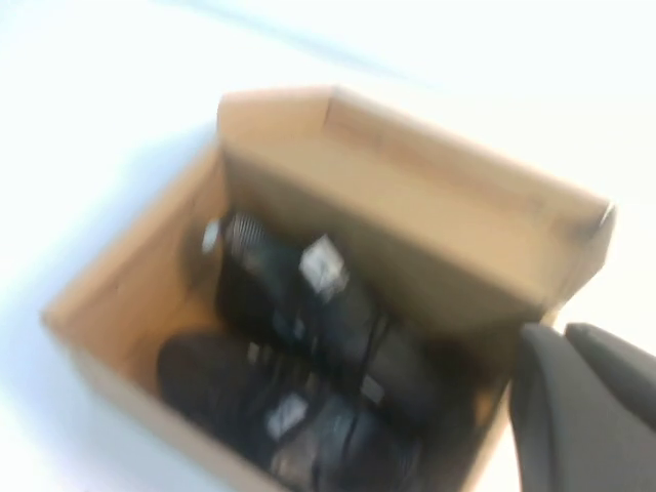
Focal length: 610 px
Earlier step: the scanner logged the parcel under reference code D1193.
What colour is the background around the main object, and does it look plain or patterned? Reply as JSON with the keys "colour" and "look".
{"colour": "white", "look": "plain"}
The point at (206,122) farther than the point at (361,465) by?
34.3 centimeters
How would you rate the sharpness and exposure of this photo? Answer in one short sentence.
The photo is blurry, with a very bright, overexposed background.
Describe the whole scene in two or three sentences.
An open brown cardboard box holds several dark, hard-to-identify items with a few pale label-like patches on them. The box sits against a bright white background. Part of a dark grey gripper shows at the lower right edge.
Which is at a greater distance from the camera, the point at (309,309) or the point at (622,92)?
the point at (622,92)
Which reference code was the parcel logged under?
D1193
